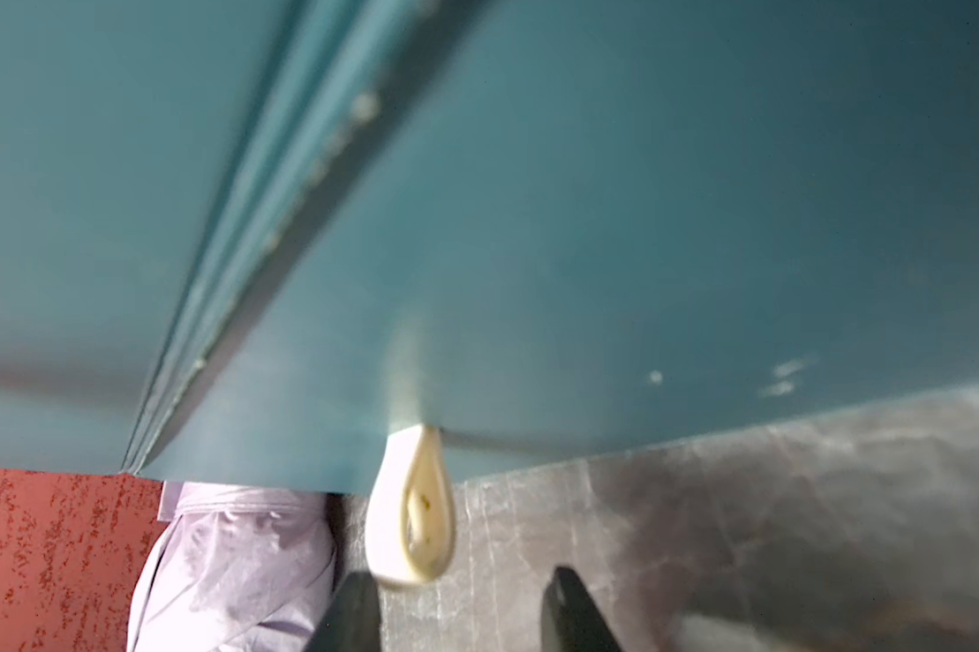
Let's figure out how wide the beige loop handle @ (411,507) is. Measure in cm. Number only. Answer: 1.5
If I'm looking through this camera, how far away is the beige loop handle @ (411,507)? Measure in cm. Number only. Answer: 9.6
